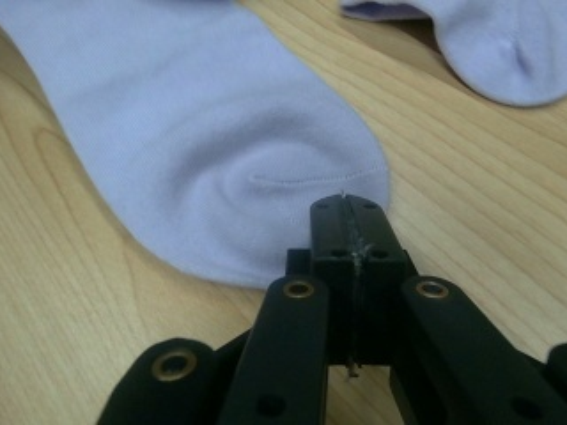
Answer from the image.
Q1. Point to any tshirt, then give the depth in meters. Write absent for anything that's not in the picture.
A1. absent

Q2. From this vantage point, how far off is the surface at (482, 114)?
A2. 0.130 m

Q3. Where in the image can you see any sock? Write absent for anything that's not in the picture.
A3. (195, 114)

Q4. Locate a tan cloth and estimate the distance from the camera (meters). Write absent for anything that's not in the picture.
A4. absent

